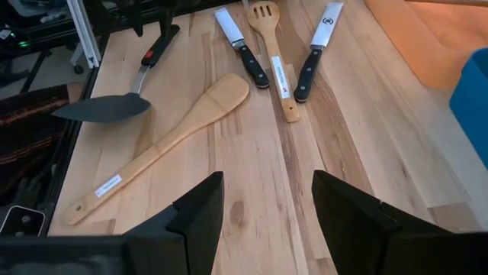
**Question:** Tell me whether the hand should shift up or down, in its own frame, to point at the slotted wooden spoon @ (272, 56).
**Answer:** up

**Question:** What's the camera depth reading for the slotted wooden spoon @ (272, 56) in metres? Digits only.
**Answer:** 0.404

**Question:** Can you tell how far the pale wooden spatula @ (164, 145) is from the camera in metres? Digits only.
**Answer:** 0.354

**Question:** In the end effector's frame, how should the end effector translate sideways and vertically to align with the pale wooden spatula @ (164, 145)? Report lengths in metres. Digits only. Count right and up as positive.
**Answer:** -0.134, -0.080

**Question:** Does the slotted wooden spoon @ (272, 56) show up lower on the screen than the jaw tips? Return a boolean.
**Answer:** False

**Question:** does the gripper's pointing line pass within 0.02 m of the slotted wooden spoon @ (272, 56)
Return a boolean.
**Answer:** False

